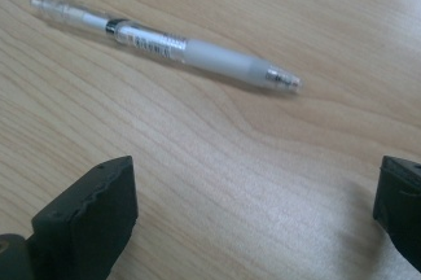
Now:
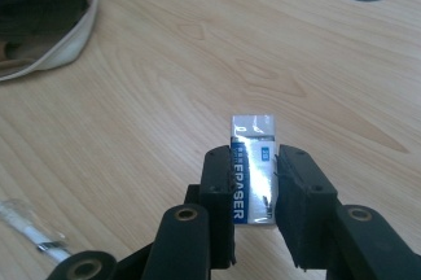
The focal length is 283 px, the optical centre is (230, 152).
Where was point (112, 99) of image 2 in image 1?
out of view
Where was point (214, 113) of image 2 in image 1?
out of view
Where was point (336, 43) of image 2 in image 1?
out of view
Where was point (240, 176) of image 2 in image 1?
out of view
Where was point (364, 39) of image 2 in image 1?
out of view
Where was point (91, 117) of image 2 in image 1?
out of view
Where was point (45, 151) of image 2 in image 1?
out of view
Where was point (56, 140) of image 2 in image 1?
out of view
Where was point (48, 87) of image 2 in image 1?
out of view
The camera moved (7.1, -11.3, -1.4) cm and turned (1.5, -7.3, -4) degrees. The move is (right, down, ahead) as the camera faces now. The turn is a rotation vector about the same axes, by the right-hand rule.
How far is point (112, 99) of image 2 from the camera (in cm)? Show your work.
Same point in image 1: out of view, so can't triangulate
Depth ≈ 21.4 cm
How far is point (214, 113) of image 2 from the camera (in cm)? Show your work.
Same point in image 1: out of view, so can't triangulate
Depth ≈ 19.7 cm
